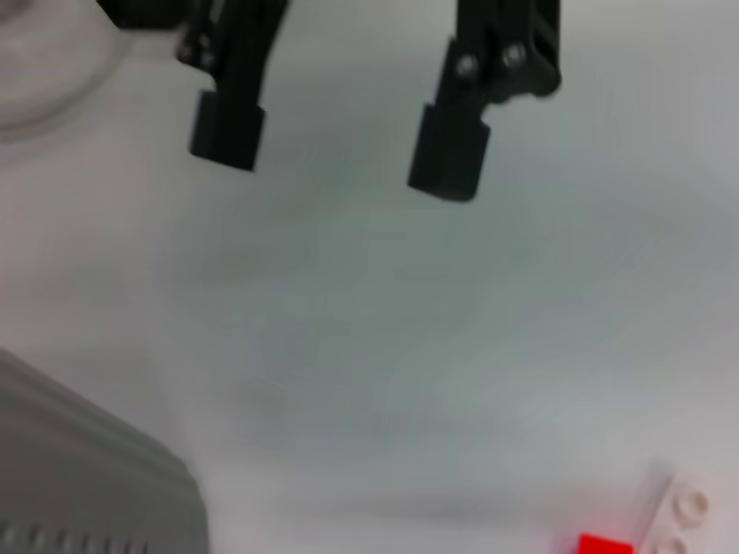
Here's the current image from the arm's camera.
Q: 50 centimeters: is point (731, 104) farther than that from the camera?
A: No.
Q: point (626, 367) further than 18 centimeters from cam
A: Yes.
Q: Is point (393, 222) more in the foreground than point (32, 91)?
A: Yes.
Q: How far is point (723, 150) from me, looking through this camera?
A: 26.6 centimeters.
